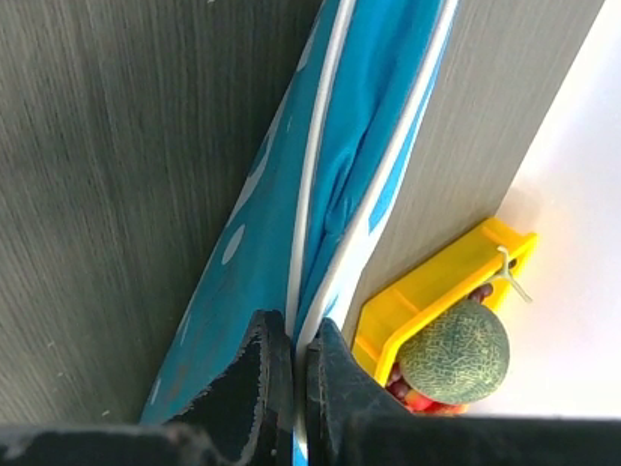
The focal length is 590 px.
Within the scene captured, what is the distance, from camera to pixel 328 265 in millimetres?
134

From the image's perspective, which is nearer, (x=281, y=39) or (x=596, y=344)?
(x=281, y=39)

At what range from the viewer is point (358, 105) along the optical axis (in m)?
0.139

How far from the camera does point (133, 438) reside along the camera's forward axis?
0.110 feet

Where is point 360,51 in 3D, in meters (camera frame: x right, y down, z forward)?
(0.012, -0.043, 0.142)

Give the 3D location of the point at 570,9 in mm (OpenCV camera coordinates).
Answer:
(216, -185, 496)

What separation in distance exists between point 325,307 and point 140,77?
17.0 cm

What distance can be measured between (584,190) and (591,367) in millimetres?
255

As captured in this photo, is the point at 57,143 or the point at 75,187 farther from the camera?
the point at 75,187

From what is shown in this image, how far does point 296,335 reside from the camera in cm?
13.3

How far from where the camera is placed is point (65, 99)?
241 mm

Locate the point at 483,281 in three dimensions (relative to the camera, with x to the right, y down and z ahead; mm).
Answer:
(197, 56, 672)

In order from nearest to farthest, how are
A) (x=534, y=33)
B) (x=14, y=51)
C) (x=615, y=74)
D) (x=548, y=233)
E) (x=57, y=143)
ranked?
(x=14, y=51) < (x=57, y=143) < (x=534, y=33) < (x=615, y=74) < (x=548, y=233)

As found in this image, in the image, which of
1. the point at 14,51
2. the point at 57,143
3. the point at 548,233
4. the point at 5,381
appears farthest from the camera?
the point at 548,233

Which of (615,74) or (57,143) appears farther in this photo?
(615,74)

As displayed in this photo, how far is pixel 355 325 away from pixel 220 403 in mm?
573

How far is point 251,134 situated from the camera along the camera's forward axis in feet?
1.087

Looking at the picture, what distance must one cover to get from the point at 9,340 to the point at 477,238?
1.721 ft

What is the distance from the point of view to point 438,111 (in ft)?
1.506

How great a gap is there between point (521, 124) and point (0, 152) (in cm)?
49.2

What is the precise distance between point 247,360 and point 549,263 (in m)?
0.699

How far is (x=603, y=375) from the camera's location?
751mm

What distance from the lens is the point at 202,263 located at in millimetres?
382
